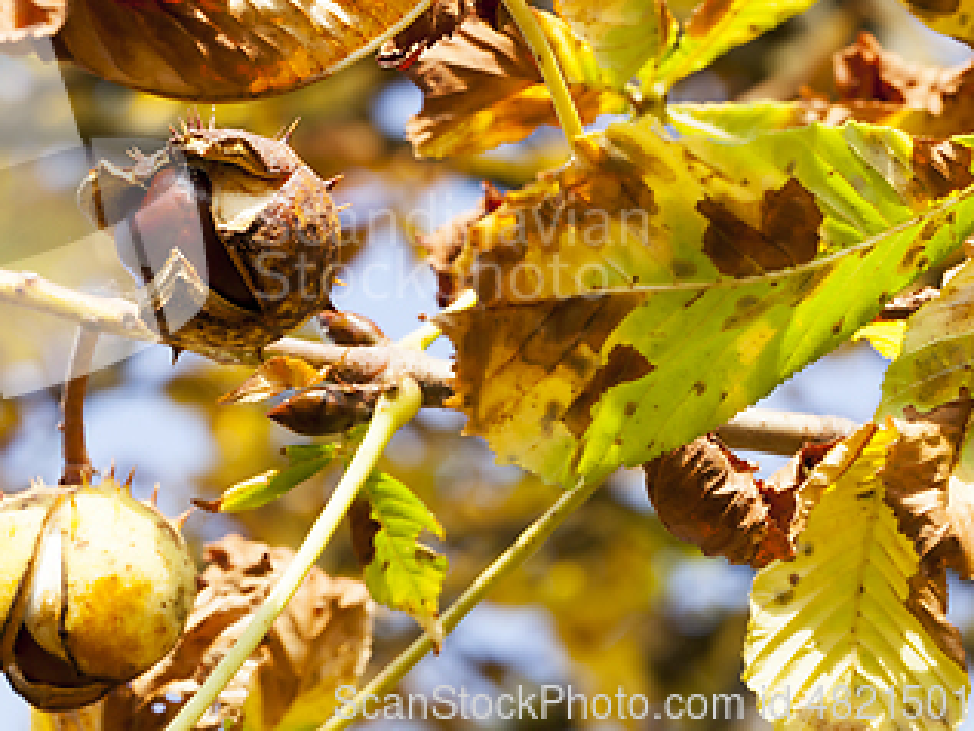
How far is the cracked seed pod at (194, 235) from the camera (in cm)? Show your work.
Edges: (82, 206), (337, 208)
True size: about 4.7 cm
Size in the image = sqrt((337 - 82)^2 + (208 - 206)^2) = 255 px
Focal length: about 5200 px
Distance = focal length * true size / size in the image = 5200 * 4.7 / 255 = 95.8 cm
